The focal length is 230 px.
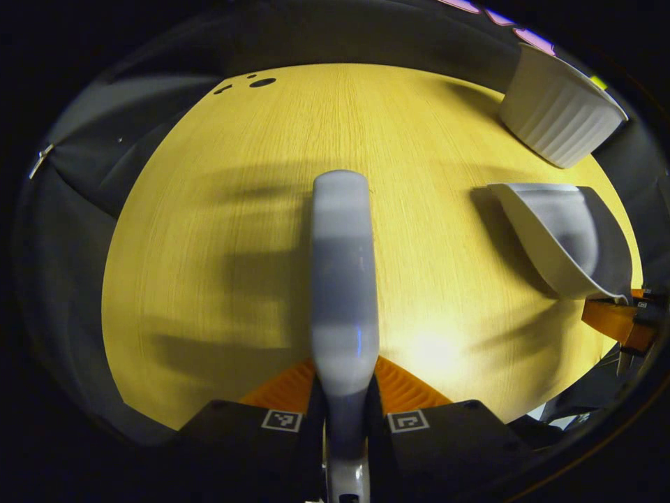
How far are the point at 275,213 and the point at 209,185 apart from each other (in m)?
0.10

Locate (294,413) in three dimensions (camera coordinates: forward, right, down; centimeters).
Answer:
(6.8, -1.8, 7.5)

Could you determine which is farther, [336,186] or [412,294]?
[412,294]

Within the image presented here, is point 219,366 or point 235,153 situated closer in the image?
point 219,366

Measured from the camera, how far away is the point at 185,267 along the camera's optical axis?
0.626ft

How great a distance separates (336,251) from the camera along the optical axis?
0.12 m

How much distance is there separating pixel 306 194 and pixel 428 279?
0.14m

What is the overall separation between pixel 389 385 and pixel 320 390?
0.04 meters

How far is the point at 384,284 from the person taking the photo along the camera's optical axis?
0.18 m

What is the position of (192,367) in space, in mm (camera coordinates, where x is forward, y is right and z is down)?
(157, -142, 127)

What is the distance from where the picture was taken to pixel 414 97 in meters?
0.28

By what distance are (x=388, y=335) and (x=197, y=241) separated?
20.9 centimetres

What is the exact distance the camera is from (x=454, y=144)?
236mm

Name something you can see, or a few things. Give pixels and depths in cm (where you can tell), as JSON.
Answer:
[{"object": "desktop", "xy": [214, 244], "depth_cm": 19.8}, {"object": "dustpan", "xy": [563, 237]}, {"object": "garbage bin", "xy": [560, 112]}]

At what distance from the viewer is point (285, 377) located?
0.340 ft

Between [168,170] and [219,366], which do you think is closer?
[219,366]

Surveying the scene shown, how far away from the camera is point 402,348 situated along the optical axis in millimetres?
160

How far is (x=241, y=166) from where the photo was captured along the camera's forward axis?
0.23m
